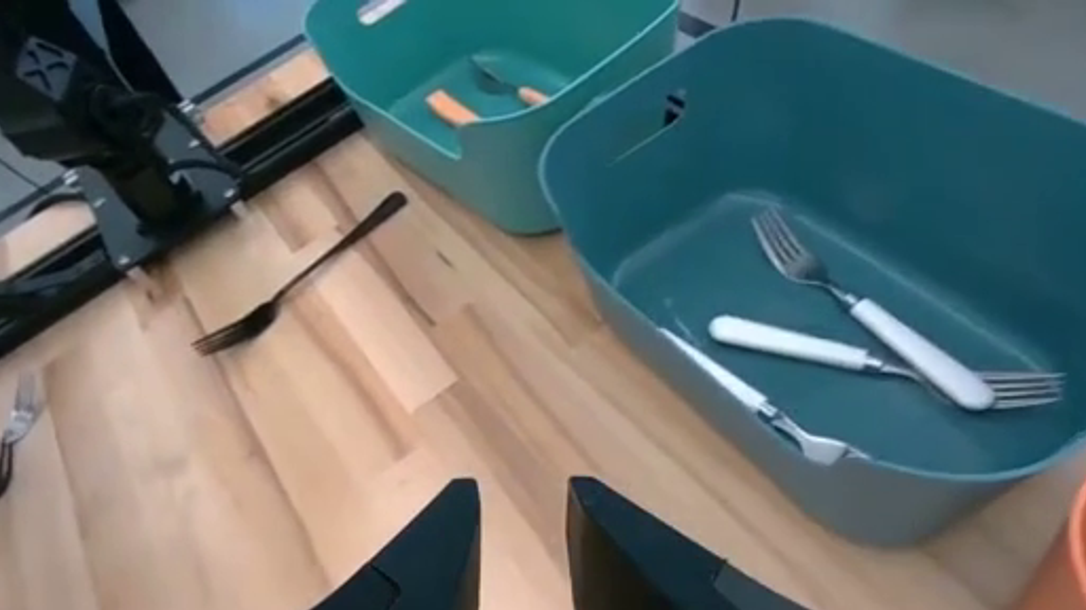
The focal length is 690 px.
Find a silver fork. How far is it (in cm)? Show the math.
Pixel: (797, 263)
Edges: (751, 220), (984, 410)
Span in pixels = sqrt((984 - 751)^2 + (410 - 220)^2) = 301 px
Real span ≈ 17.7 cm
Distance = focal length * real span / span in pixels = 690 * 17.7 / 301 = 40.6 cm
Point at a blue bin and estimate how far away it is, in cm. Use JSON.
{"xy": [566, 49], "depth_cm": 57.1}
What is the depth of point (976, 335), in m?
0.374
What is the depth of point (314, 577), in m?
0.406
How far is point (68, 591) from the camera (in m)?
0.446
